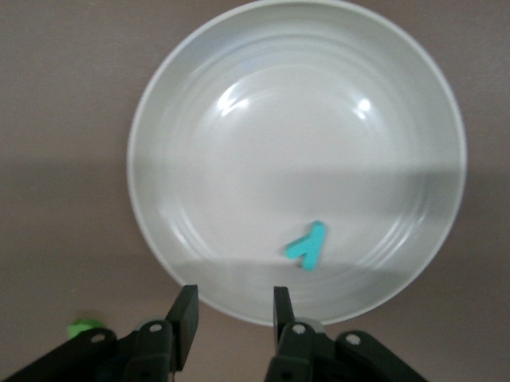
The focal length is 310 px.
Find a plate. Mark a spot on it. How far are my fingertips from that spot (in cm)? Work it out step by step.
Where the fingertips would meet: at (236, 304), depth ≈ 16.4 cm
Plate: at (200, 119), depth ≈ 19.6 cm
Forward = object depth − fingertip depth = 19.6 − 16.4 = 3.2 cm
Right of the fingertips ≈ -2.5 cm
Down from the fingertips ≈ -10.6 cm
Straight-line distance = √(forward² + right² + down²) = √(3.2² + (-2.5)² + (-10.6)²) = 11.4 cm
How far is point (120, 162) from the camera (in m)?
0.213
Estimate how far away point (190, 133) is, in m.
0.198
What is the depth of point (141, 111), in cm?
17.8
